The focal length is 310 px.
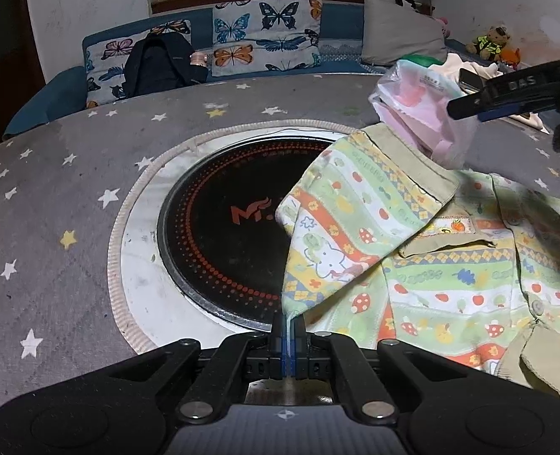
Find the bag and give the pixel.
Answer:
(420, 118)

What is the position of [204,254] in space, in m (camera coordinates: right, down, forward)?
(-0.057, 0.020, 0.231)

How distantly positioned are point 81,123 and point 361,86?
47.3 centimetres

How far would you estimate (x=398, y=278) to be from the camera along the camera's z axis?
0.194 meters

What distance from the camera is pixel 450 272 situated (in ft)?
0.643

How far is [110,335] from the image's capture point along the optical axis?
0.578ft

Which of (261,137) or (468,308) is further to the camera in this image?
(261,137)

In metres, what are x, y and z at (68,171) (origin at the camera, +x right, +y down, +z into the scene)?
(-0.265, -0.074, 0.319)

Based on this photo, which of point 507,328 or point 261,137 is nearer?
point 507,328

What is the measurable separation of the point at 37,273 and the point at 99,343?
4.25 inches

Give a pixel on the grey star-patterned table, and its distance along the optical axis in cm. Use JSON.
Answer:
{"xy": [55, 185], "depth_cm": 29.9}

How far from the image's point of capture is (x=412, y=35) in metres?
1.533

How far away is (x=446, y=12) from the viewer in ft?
5.582

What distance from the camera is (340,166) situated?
0.231 m

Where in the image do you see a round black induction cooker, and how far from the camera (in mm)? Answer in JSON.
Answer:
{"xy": [219, 235], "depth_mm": 245}

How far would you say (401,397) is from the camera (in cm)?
6.8

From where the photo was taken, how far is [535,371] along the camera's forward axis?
13.2 cm

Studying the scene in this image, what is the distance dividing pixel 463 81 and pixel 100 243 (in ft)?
2.093

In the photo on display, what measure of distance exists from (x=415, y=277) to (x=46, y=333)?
10.62 inches

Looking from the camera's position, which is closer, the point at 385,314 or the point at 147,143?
the point at 385,314
